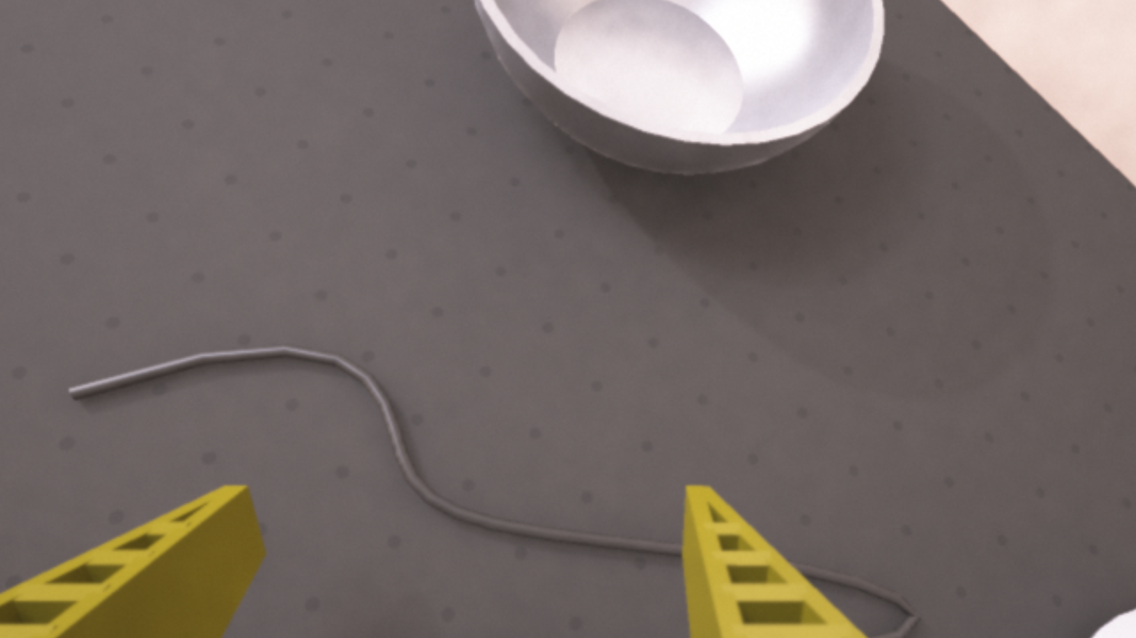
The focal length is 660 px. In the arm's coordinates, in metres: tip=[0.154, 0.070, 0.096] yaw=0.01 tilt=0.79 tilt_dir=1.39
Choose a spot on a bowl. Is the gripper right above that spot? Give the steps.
Bowl: pixel (674, 9)
Where the gripper would land if lowered straight down: (473, 538)
Error right in the picture: about 0.052 m
Error up in the picture: about 0.171 m
Picture right, in the arm's axes = (cos(yaw), sin(yaw)) = (cos(0.01), sin(0.01)) = (1.000, 0.010)
Picture up, in the arm's axes = (-sin(yaw), cos(yaw)) = (-0.010, 1.000)
Move = error right * picture right + error up * picture up = 0.052 * (1.000, 0.010) + 0.171 * (-0.010, 1.000) = (0.050, 0.172) m
New position = tip + move = (0.154, 0.070) + (0.050, 0.172) = (0.204, 0.242) m
Length of the move = sqrt(0.050^2 + 0.172^2) = 0.179 m
Lined up (within 0.02 m)? 0.179 >= 0.02, so no
